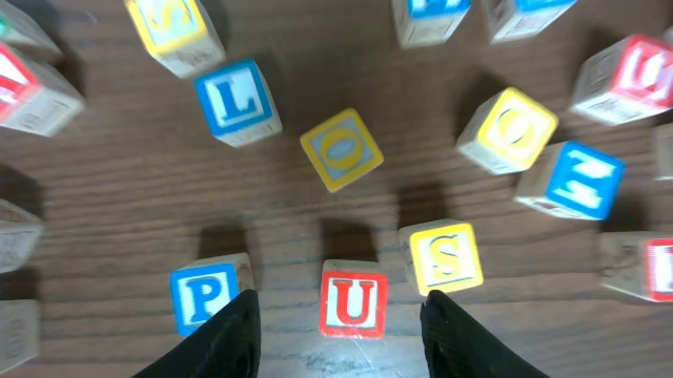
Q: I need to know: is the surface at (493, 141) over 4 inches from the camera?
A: Yes
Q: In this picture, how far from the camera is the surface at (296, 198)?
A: 0.188 meters
